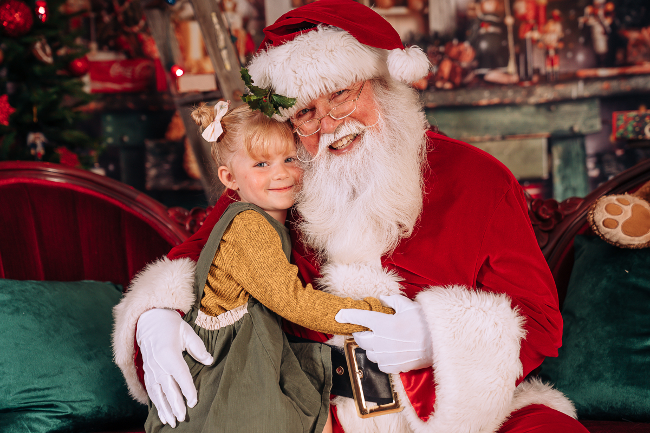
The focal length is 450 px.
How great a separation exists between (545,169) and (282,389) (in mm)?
2908

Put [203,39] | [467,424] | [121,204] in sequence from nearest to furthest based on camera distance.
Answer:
[467,424], [121,204], [203,39]

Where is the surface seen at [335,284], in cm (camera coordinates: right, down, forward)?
(4, 24, 158)

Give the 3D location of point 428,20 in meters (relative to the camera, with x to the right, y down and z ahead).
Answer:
(0.80, -1.52, 3.49)

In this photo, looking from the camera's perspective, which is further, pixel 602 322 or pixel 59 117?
pixel 59 117

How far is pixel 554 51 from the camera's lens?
11.0 feet

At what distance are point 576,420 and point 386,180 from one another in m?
0.99

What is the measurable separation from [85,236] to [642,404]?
2.66m

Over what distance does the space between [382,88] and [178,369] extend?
4.02 feet

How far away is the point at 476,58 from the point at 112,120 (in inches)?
123

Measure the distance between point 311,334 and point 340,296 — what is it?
0.25 meters

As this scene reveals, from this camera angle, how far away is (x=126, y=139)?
4027 mm

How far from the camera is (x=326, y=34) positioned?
5.36ft

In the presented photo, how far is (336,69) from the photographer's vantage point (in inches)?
62.3

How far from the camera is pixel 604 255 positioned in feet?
6.44

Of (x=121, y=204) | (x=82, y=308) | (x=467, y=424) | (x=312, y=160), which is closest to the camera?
(x=467, y=424)

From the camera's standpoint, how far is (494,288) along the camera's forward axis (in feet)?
4.91

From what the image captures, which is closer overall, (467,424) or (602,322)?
(467,424)

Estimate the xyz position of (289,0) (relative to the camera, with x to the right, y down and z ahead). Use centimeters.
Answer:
(-28, -173, 361)

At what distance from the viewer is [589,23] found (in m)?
3.28

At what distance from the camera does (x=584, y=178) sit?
3447mm

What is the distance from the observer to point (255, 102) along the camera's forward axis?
5.35ft

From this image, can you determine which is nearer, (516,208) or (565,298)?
(516,208)
